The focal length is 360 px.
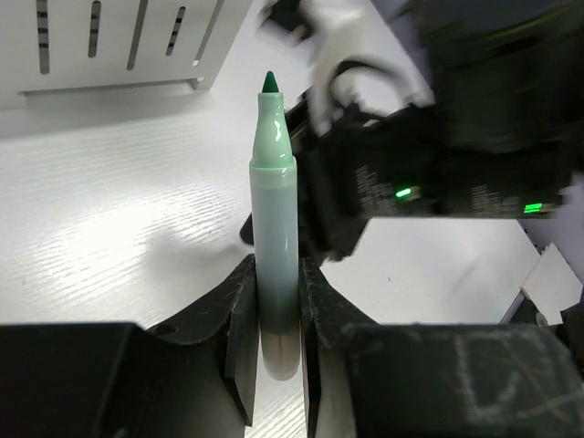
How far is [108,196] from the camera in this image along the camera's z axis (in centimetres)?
27.9

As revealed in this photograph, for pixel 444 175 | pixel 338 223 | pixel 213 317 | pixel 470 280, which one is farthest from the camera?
pixel 470 280

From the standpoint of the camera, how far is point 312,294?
0.328ft

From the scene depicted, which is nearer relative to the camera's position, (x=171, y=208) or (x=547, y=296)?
(x=171, y=208)

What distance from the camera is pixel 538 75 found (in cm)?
12.0

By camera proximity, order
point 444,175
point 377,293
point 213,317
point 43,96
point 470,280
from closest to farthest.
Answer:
1. point 213,317
2. point 444,175
3. point 43,96
4. point 377,293
5. point 470,280

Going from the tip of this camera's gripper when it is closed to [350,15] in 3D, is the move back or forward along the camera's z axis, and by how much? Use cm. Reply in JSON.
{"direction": "forward", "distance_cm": 2.8}

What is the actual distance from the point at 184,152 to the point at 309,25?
195mm

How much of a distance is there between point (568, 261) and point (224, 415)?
0.78 m

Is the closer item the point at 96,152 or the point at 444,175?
the point at 444,175

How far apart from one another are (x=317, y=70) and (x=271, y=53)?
311mm

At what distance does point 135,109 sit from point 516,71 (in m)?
0.30

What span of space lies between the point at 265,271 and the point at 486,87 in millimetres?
100

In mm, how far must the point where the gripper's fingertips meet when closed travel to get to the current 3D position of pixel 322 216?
63

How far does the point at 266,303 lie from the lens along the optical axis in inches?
4.30

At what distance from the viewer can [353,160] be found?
0.628ft

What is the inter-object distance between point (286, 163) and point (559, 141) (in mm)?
121

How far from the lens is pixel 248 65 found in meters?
0.43

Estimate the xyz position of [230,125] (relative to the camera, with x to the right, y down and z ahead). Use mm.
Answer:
(-67, -103, 374)

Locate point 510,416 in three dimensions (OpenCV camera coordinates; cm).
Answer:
(1.8, 1.6, 3.0)

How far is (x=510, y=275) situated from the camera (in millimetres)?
543

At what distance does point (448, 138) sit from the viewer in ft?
0.51

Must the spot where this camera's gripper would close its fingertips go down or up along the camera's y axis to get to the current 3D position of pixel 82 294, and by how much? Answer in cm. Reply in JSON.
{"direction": "down", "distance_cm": 3.2}

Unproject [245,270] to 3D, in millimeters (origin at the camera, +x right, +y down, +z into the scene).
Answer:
(-17, 16, 120)

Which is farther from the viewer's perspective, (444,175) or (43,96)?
(43,96)

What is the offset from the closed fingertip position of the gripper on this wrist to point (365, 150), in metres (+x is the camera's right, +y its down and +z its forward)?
(0.043, -0.055, 0.038)

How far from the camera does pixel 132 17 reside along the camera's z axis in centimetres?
25.1
